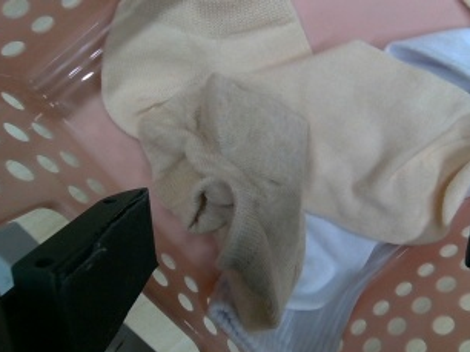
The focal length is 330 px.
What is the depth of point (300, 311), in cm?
17.2
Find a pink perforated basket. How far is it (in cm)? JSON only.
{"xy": [45, 156], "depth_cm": 12.5}
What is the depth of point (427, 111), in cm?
14.9
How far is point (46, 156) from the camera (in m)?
0.126
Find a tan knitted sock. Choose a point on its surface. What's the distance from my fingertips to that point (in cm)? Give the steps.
Where the fingertips would meet: at (309, 203), depth: about 11.2 cm
Tan knitted sock: at (223, 137), depth: about 13.1 cm
Ahead = object depth - fingertip depth = 13.1 - 11.2 = 1.9 cm
Right of the fingertips: about -3.2 cm
Down from the fingertips: about -2.5 cm
Straight-line distance = sqrt(ahead^2 + right^2 + down^2) = sqrt(1.9^2 + (-3.2)^2 + (-2.5)^2) = 4.5 cm
